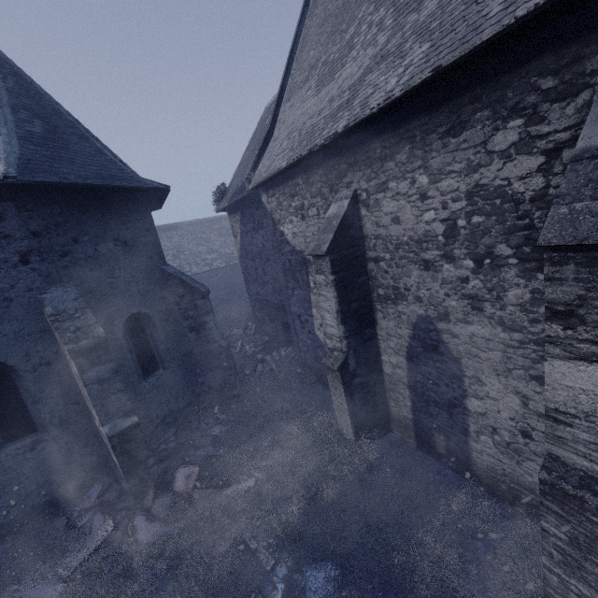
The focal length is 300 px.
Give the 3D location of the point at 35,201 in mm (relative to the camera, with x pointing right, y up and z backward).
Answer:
(-5471, 2031, -6219)

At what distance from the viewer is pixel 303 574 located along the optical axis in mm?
4727

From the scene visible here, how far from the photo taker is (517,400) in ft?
14.8

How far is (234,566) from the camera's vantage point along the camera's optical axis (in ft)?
16.0

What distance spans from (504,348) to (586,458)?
5.68 feet

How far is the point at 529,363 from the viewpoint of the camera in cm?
421

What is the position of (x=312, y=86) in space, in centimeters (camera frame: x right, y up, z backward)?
(36, 569, -801)

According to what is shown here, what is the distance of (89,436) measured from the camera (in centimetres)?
689

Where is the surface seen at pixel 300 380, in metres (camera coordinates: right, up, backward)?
(0.05, -2.95, -10.79)

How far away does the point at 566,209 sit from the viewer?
2.66 meters

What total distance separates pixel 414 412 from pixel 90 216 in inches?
348

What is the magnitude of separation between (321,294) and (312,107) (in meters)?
4.76

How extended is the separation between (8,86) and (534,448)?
1335 centimetres

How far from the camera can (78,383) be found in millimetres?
6180

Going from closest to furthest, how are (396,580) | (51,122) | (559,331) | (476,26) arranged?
1. (559,331)
2. (476,26)
3. (396,580)
4. (51,122)

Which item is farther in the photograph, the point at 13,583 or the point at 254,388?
the point at 254,388

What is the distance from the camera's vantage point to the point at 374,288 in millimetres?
6551

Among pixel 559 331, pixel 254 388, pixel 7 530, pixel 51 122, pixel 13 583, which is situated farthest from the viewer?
pixel 254 388

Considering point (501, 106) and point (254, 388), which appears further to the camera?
point (254, 388)

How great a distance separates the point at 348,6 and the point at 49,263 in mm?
9134

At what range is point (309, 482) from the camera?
6.50 metres

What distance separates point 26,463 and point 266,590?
5699 millimetres

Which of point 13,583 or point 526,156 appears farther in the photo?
point 13,583
